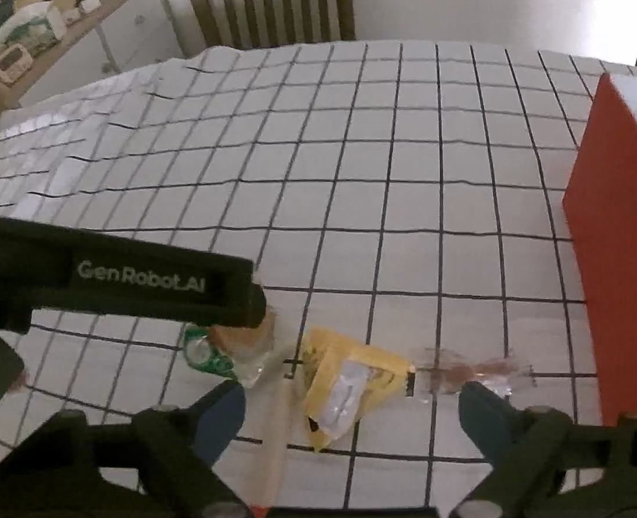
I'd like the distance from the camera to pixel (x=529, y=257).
0.250 meters or so.

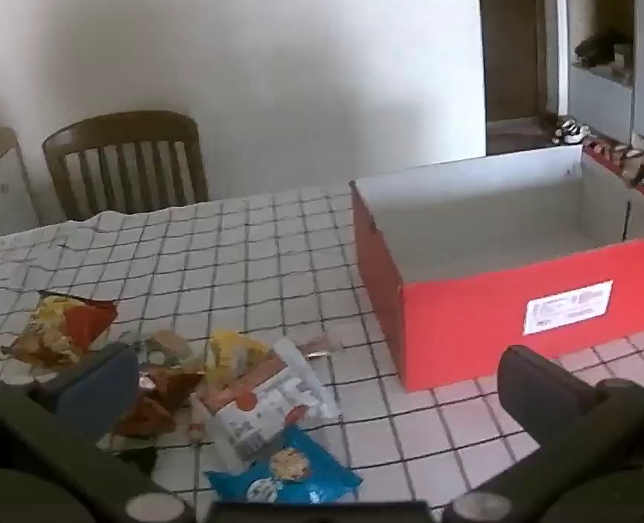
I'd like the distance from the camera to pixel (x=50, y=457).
0.065 meters or so.

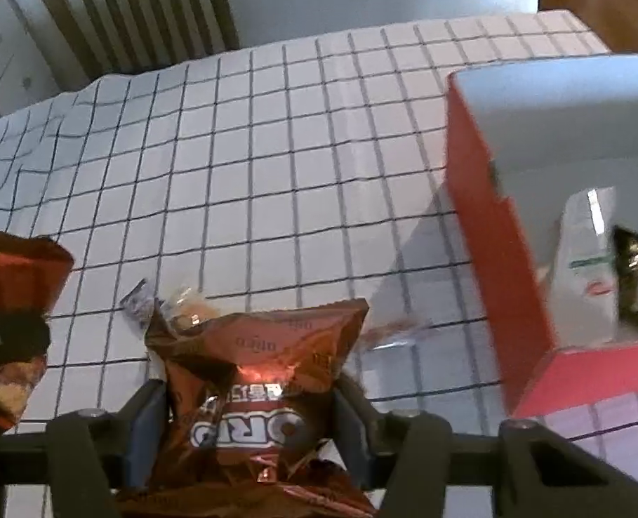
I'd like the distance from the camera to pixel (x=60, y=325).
0.399 meters or so.

